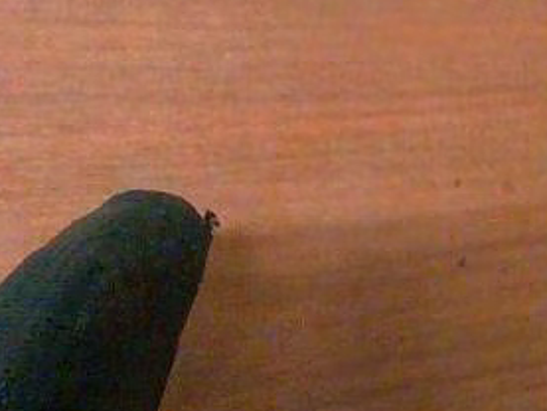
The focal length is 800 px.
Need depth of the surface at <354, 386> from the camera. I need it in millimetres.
109 mm
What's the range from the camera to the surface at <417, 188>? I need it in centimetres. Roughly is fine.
13 cm
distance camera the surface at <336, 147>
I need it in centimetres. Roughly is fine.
13 cm
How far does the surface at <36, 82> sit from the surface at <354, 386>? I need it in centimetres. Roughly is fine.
7 cm
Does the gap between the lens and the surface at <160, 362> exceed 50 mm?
Yes
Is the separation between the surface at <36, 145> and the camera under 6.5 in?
Yes
